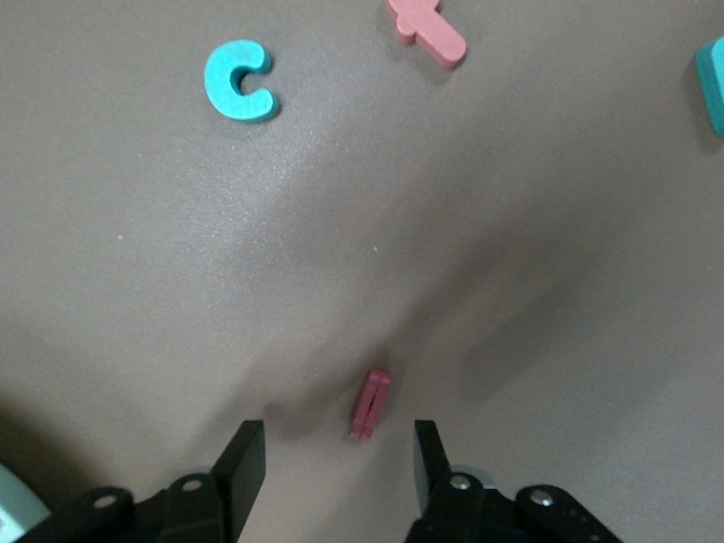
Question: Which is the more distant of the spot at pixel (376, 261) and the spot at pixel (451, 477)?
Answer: spot at pixel (376, 261)

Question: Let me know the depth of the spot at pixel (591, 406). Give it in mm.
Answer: 171

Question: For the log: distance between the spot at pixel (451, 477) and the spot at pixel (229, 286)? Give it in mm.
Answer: 100

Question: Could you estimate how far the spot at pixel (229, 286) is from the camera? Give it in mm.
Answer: 162

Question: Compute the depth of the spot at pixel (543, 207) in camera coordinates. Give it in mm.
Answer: 157

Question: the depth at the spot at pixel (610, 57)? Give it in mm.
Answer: 149

